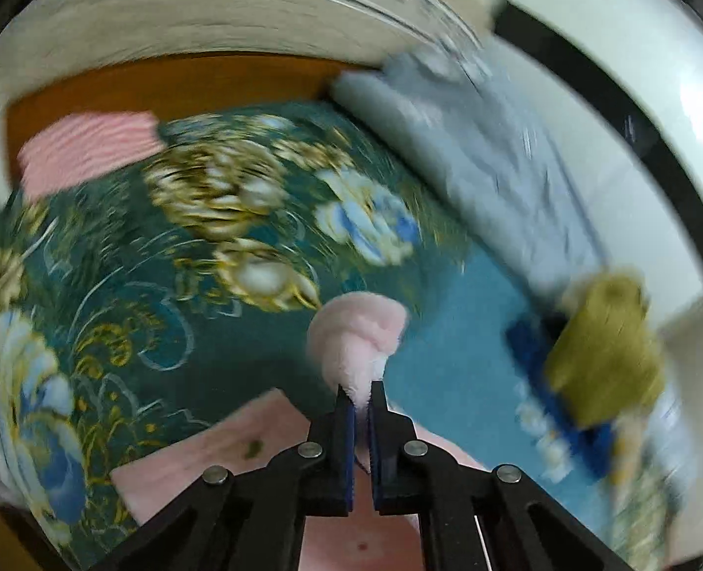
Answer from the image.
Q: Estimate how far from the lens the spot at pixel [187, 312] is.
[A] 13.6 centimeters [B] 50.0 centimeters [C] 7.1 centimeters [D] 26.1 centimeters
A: D
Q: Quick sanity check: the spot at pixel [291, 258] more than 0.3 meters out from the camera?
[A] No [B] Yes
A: B
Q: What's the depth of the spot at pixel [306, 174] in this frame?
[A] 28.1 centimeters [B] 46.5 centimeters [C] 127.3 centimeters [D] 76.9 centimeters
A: B
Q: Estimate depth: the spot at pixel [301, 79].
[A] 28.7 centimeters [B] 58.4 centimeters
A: B
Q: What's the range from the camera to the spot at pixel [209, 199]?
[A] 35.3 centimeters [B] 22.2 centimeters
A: A
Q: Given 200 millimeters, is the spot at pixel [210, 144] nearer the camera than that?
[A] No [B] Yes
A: A
